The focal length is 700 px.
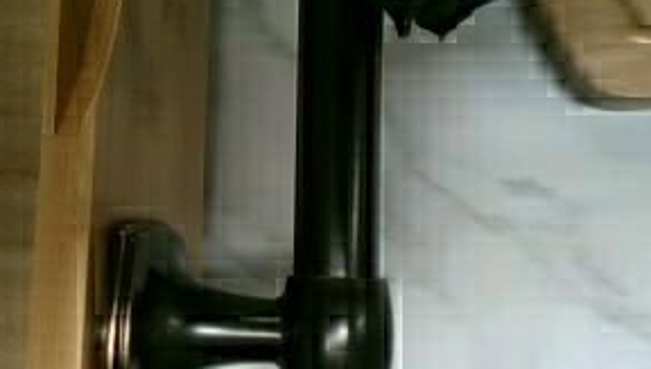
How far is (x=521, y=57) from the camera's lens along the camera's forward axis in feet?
0.798

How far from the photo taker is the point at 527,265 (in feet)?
0.782

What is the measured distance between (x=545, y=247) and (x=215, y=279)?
0.113 metres

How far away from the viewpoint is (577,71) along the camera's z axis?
23.6 cm

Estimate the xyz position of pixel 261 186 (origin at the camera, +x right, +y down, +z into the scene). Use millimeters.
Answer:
(-23, 1, 245)

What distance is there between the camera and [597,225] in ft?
0.781

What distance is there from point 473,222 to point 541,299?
0.108 ft

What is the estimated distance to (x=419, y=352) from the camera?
23.8 cm

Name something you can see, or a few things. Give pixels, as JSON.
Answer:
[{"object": "handle", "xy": [337, 182]}]

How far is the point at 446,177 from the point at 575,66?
0.055 meters

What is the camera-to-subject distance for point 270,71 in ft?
0.815

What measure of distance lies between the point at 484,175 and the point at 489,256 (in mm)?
27

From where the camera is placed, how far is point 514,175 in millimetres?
241

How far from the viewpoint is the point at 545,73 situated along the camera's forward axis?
9.55 inches

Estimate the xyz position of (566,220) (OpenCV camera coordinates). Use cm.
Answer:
(8.0, 1.2, 23.9)
